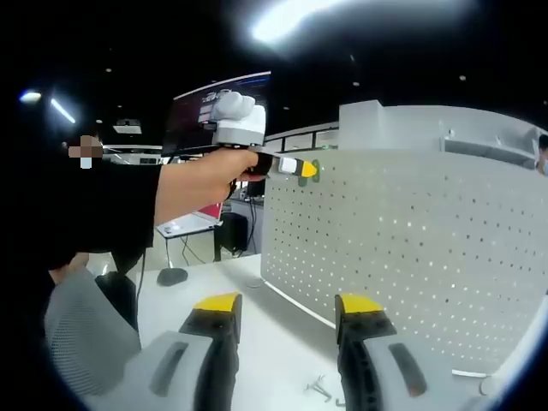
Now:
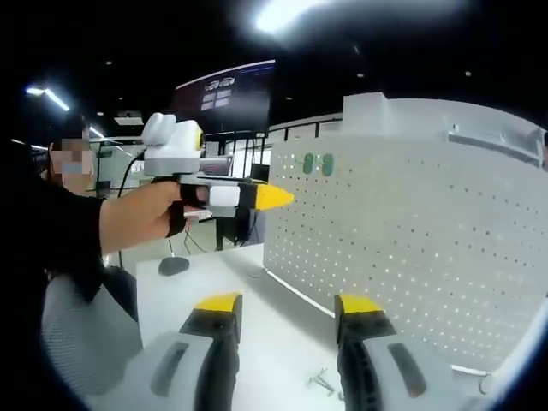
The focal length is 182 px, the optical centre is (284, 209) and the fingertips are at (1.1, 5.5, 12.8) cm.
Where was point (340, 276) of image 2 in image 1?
[336, 286]
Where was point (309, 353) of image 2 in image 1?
[306, 361]
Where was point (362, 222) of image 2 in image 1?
[357, 232]
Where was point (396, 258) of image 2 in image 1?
[391, 267]
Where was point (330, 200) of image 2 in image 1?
[325, 212]
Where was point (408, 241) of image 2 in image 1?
[402, 251]
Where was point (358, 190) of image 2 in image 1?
[353, 201]
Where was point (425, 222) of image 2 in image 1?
[419, 231]
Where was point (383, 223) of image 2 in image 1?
[377, 233]
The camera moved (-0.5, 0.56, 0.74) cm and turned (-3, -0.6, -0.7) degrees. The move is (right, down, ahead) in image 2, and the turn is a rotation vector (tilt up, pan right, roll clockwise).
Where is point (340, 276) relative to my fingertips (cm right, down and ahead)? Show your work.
Same point in image 1: (336, 286)
Lens distortion: small
Without the rotation = (336, 286) rotated by (3, 0.6, 0.7) degrees = (336, 276)
Shift in x = 336 - 340 = -4 px, too small to triangulate
Estimated depth ≈ 32.8 cm
Right of the camera ≈ 11.0 cm
Down from the camera ≈ 13.2 cm
From the fingertips = (right, down, depth) - fingertips = (11.0, 13.2, 32.8) - (1.1, 5.5, 12.8) = (9.9, 7.7, 20.0) cm
Between the fingers? no
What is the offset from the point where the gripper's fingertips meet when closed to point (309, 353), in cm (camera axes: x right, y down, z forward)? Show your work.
Same point in image 1: (306, 361)
Lens distortion: too large to triangulate
Estimated depth ≈ 24.1 cm
Right of the camera ≈ 4.4 cm
Down from the camera ≈ 25.1 cm
From the fingertips = (right, down, depth) - fingertips = (4.4, 25.1, 24.1) - (1.1, 5.5, 12.8) = (3.3, 19.6, 11.3) cm
Between the fingers? no
